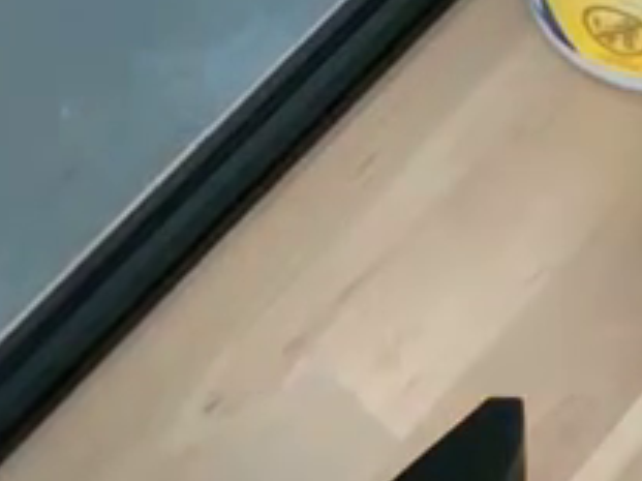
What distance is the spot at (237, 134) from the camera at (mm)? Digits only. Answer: 344
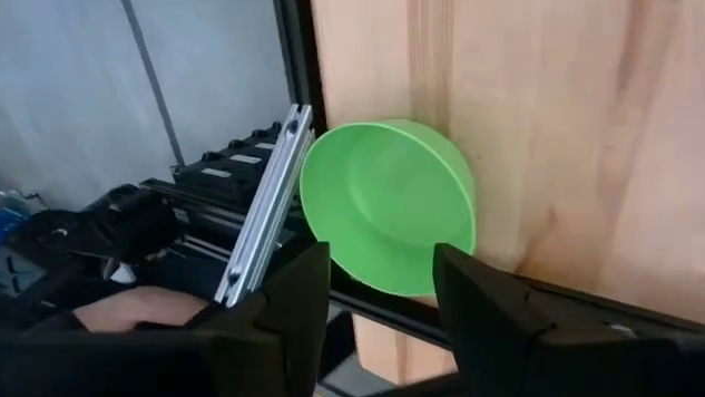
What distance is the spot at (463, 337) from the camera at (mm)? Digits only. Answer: 86
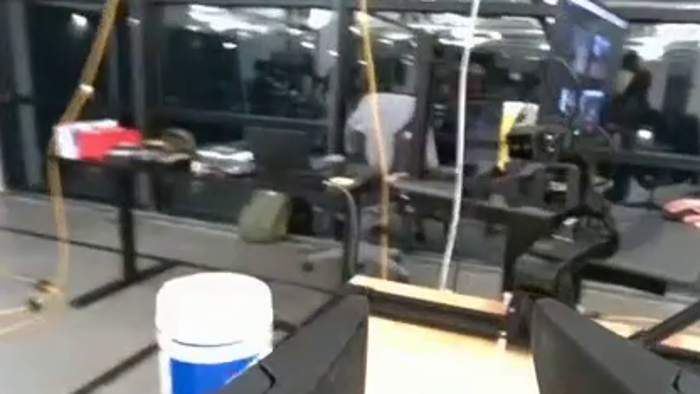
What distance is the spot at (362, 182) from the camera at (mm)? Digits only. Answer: 2531
